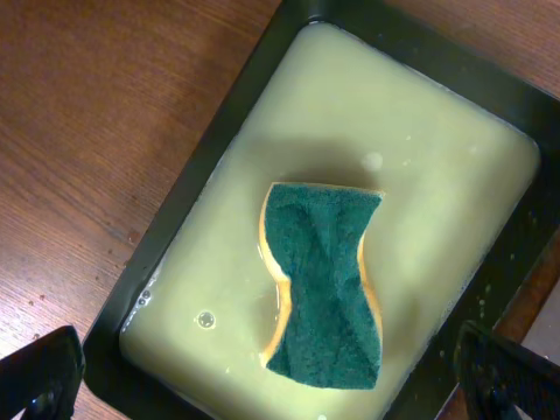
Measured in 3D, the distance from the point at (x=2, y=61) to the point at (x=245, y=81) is 180 millimetres.
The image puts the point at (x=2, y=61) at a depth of 258 millimetres.
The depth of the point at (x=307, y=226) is 215 millimetres.
